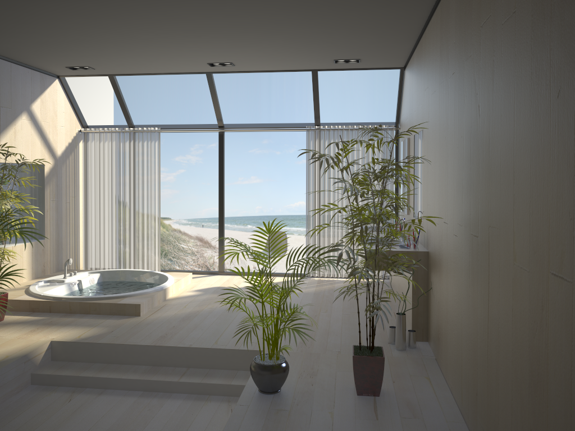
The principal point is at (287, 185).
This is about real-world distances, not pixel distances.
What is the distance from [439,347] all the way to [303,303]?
6.69ft

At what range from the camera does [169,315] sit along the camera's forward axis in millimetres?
5017

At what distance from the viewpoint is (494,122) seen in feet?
7.57

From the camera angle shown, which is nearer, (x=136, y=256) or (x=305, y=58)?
(x=305, y=58)

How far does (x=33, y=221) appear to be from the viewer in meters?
6.26

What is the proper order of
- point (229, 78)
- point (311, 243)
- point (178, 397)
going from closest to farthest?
point (178, 397), point (311, 243), point (229, 78)

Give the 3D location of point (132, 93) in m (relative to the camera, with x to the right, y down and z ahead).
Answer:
(-5.02, -2.98, 16.07)

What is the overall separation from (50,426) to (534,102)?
347 cm

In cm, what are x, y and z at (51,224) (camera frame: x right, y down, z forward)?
(-311, 51, 654)

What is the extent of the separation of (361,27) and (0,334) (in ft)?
13.9

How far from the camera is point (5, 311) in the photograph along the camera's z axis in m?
4.84

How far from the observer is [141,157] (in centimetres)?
714

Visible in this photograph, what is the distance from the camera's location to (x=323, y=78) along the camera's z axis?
17.1 metres

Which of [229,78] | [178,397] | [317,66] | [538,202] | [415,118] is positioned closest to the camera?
[538,202]

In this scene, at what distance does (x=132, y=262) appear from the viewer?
7.20 meters

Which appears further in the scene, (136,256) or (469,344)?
(136,256)

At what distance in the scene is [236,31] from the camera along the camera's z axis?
4.62 metres

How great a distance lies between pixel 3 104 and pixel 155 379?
3717mm

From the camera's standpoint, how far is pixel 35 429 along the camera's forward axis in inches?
129

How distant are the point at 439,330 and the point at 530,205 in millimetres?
2117

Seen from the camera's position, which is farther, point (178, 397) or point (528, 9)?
point (178, 397)

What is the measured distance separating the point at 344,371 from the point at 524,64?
8.22 feet

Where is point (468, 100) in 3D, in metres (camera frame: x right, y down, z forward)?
(1.03, -0.49, 2.83)
